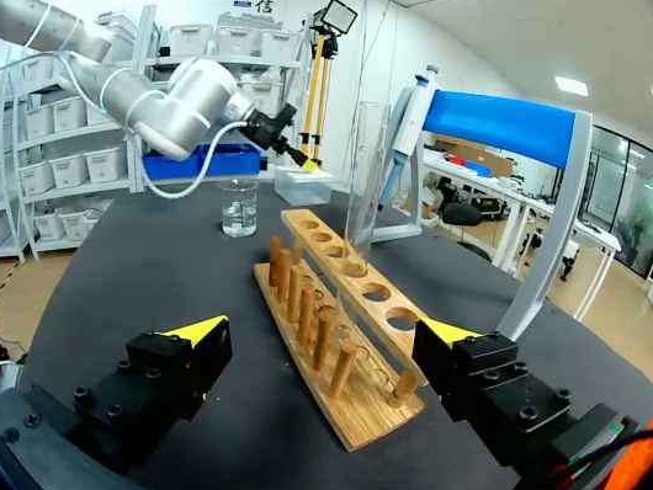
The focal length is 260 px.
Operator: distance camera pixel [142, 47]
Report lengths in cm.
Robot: Somewhere near 97.0 centimetres.
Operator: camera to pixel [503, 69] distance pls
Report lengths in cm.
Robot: Looks like 297.3 centimetres.
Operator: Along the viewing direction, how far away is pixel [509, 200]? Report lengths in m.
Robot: Looks like 1.421 metres.
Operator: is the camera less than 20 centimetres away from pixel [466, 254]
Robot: no
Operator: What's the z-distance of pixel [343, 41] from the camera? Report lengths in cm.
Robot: 200.1 centimetres, roughly.
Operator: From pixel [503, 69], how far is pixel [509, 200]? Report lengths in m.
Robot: roughly 3.677 metres
